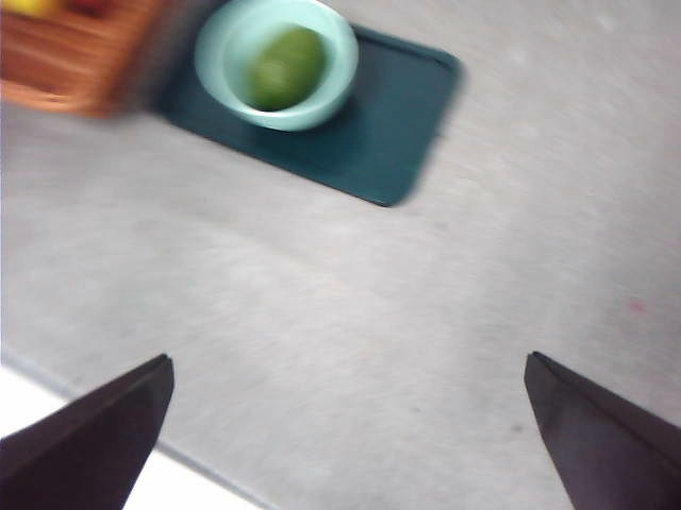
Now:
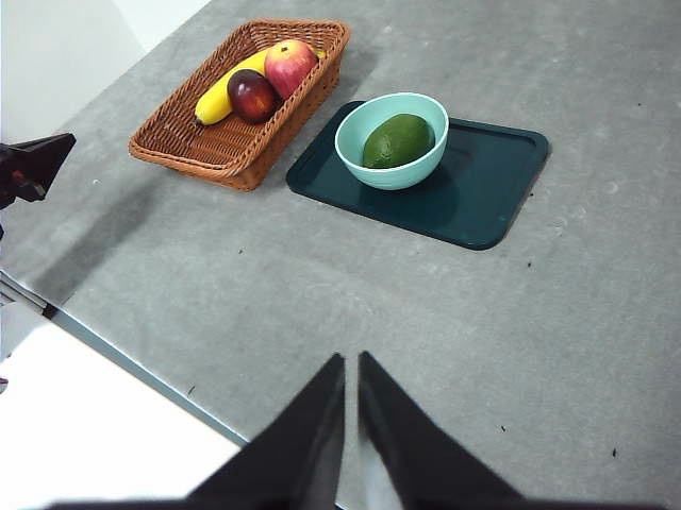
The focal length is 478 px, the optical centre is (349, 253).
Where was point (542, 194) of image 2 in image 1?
[456, 137]
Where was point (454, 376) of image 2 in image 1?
[365, 354]
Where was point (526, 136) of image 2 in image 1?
[439, 59]
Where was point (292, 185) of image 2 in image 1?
[161, 113]
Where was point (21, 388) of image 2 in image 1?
out of view
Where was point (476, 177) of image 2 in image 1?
[386, 113]
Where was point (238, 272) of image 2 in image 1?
[110, 234]
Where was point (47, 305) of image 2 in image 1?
out of view
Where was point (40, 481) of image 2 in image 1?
out of view
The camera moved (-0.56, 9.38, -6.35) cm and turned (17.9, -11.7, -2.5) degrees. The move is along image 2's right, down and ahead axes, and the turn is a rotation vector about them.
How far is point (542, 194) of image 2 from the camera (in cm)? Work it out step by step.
Same point in image 1: (456, 137)
Lens distortion: small
Without the rotation = (456, 137) rotated by (-17.9, 11.7, 2.5) degrees = (563, 294)
Shift in y = 294 - 194 = 100 px
Pixels from centre = 294 - 253 = 41 px
Depth = (focal length * move down - pixels from centre * move ahead) / shift = (478 * 9.38 - 41 * (-6.35)) / 100 = (4483.64 - (-260.35)) / 100 = 4743.99 / 100 = 47.4 cm
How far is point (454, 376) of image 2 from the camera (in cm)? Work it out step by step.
Same point in image 1: (365, 354)
Lens distortion: small
Without the rotation = (365, 354) rotated by (-17.9, 11.7, 2.5) degrees = (466, 537)
Shift in y = 537 - 376 = 161 px
Pixels from centre = 537 - 253 = 284 px
Depth = (focal length * move down - pixels from centre * move ahead) / shift = (478 * 9.38 - 284 * (-6.35)) / 161 = (4483.64 - (-1803.4)) / 161 = 6287.04 / 161 = 39.0 cm
